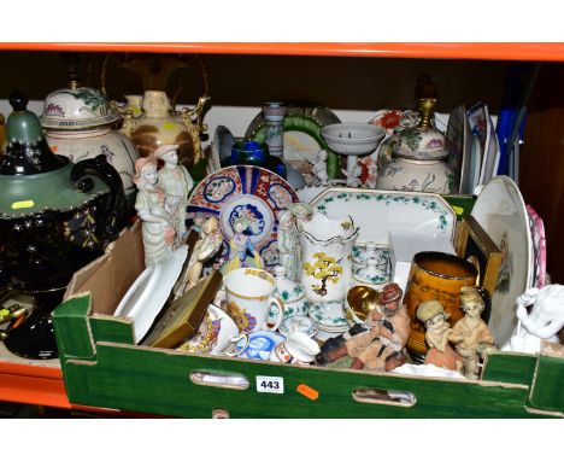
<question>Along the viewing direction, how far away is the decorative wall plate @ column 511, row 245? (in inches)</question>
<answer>Depth: 46.6 in.</answer>
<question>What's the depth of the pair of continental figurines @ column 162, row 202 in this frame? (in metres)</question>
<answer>Roughly 1.256 m from the viewpoint.</answer>
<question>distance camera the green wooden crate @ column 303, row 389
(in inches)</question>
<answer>Roughly 41.7 in.</answer>
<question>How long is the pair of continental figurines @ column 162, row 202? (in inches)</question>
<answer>Maybe 6.9 in.</answer>
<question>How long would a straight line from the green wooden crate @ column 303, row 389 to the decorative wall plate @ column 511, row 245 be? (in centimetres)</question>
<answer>~37.0 cm</answer>
